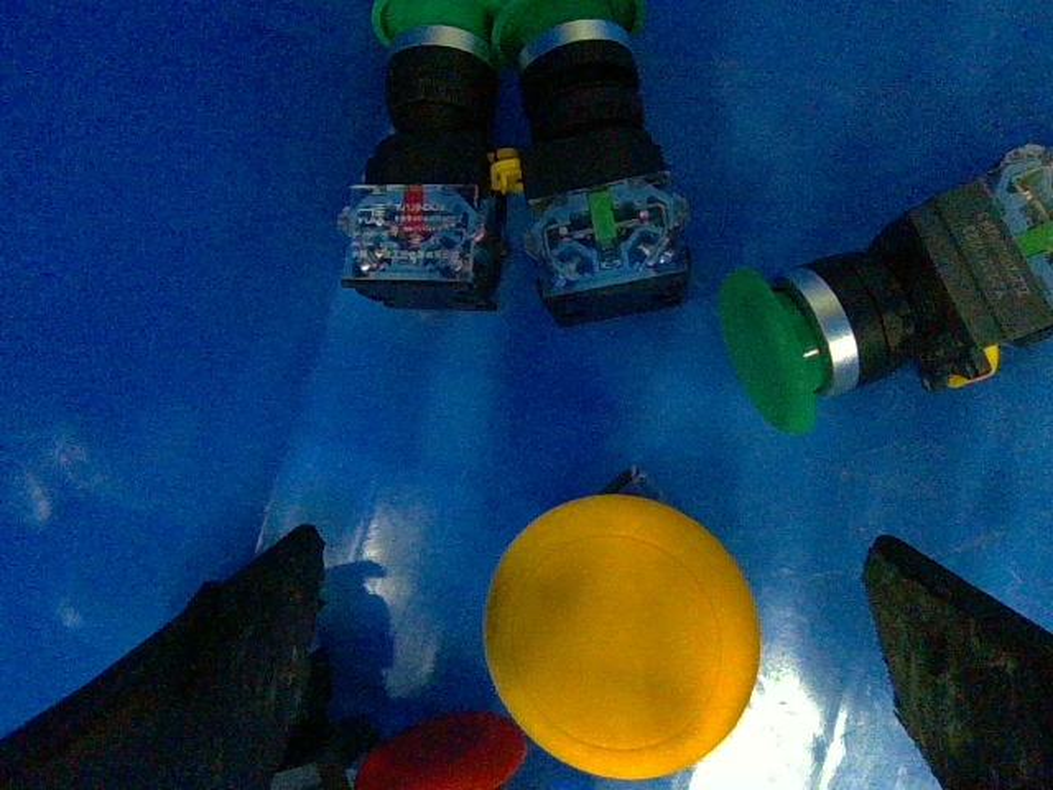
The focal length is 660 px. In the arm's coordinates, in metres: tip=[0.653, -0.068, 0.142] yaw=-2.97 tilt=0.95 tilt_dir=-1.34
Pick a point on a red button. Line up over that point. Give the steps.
Red button: pixel (443, 754)
Where the gripper would land: (583, 539)
Error right in the picture ≈ -0.030 m
Error up in the picture ≈ -0.033 m
Picture right, in the arm's axes = (cos(yaw), sin(yaw)) = (cos(-2.97), sin(-2.97)) = (-0.985, -0.171)
Picture up, in the arm's axes = (-sin(yaw), cos(yaw)) = (0.171, -0.985)
Move = error right * picture right + error up * picture up = -0.030 * (-0.985, -0.171) + (-0.033) * (0.171, -0.985) = (0.024, 0.038) m
New position = tip + move = (0.653, -0.068) + (0.024, 0.038) = (0.677, -0.030) m
Length of the move = sqrt(0.024^2 + 0.038^2) = 0.045 m
Lined up before the move (within 0.02 m)? 0.045 >= 0.02, so no
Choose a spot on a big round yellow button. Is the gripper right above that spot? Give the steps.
Big round yellow button: pixel (622, 641)
Where the gripper would land: (583, 539)
Error right in the picture ≈ 0.005 m
Error up in the picture ≈ -0.015 m
Picture right, in the arm's axes = (cos(yaw), sin(yaw)) = (cos(-2.97), sin(-2.97)) = (-0.985, -0.171)
Picture up, in the arm's axes = (-sin(yaw), cos(yaw)) = (0.171, -0.985)
Move = error right * picture right + error up * picture up = 0.005 * (-0.985, -0.171) + (-0.015) * (0.171, -0.985) = (-0.007, 0.014) m
New position = tip + move = (0.653, -0.068) + (-0.007, 0.014) = (0.646, -0.054) m
Length of the move = sqrt((-0.007)^2 + 0.014^2) = 0.016 m
Lined up (within 0.02 m)? 0.016 < 0.02, so yes
